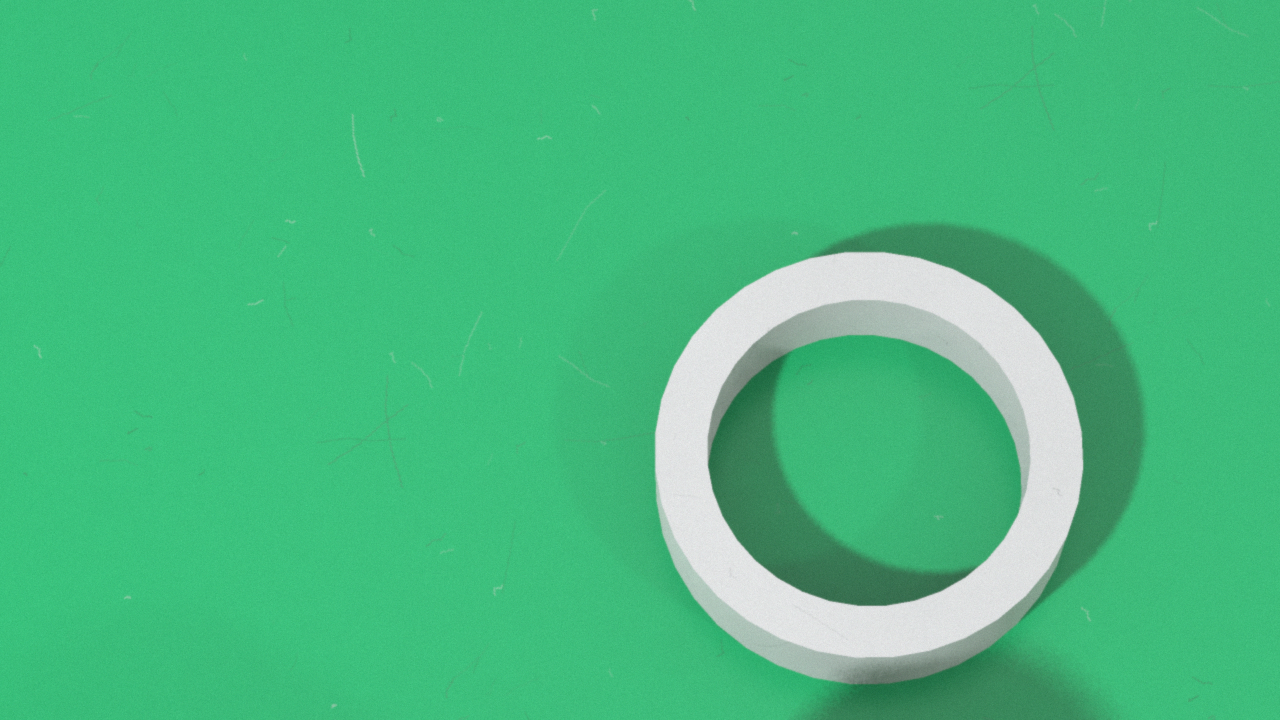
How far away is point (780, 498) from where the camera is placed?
0.841m

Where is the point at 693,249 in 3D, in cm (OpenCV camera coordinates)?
(1.3, -2.7, 86.3)

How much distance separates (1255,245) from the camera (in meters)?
0.861

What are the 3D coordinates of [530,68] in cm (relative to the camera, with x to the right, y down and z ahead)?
(-2.8, -7.4, 88.1)

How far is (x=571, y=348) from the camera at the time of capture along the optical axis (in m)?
0.855

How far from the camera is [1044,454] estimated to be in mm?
818

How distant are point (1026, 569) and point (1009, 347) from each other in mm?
55

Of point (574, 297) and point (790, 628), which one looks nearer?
point (790, 628)

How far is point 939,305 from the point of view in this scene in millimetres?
831

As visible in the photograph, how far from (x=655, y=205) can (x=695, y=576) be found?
10.4 centimetres

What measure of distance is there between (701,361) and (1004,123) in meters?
0.107

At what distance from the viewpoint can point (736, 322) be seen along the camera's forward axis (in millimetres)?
831

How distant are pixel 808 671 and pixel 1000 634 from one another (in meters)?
0.046

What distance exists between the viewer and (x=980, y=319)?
0.830 meters

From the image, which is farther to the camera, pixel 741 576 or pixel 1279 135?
pixel 1279 135

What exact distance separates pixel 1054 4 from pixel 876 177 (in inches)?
2.60

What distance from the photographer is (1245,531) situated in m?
0.836

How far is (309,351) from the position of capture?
85.6 centimetres

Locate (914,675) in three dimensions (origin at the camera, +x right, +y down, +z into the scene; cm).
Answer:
(6.5, 7.4, 82.2)

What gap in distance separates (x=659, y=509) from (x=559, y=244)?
2.98 inches
